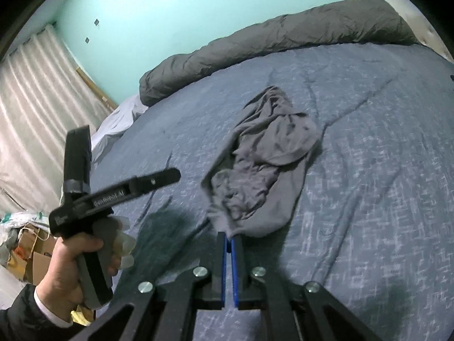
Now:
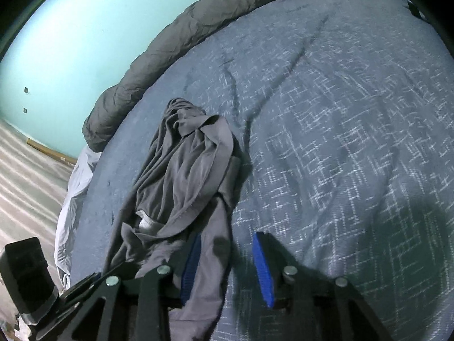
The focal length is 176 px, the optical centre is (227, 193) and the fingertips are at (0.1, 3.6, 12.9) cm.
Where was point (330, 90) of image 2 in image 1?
[375, 128]
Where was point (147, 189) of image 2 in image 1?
[246, 136]
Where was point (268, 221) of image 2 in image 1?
[328, 178]
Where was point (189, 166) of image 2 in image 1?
[287, 131]
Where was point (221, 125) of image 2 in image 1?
[307, 120]
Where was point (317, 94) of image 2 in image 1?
[368, 127]
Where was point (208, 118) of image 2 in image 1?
[300, 112]
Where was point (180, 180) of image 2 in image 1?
[281, 137]
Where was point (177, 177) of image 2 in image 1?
[278, 135]
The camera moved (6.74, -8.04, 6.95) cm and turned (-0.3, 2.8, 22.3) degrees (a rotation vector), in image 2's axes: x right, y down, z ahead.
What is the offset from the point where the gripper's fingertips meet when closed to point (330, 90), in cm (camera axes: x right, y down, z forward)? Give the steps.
Match in image 1: (375, 128)
Lens distortion: too large to triangulate
Estimated depth ≈ 11.4 cm
Right of the camera ≈ 9.1 cm
Down from the camera ≈ -9.0 cm
From the fingertips = (right, down, depth) - fingertips = (9.1, -9.0, 11.4) - (0.1, 3.6, 12.9) = (9.0, -12.6, -1.5) cm
Between the fingers? no
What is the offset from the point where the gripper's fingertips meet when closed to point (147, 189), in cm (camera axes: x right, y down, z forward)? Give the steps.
Match in image 1: (246, 136)
Lens distortion: too large to triangulate
Estimated depth ≈ 18.6 cm
Right of the camera ≈ -9.2 cm
Down from the camera ≈ -0.5 cm
From the fingertips = (right, down, depth) - fingertips = (-9.2, -0.5, 18.6) - (0.1, 3.6, 12.9) = (-9.3, -4.1, 5.7) cm
Between the fingers? no
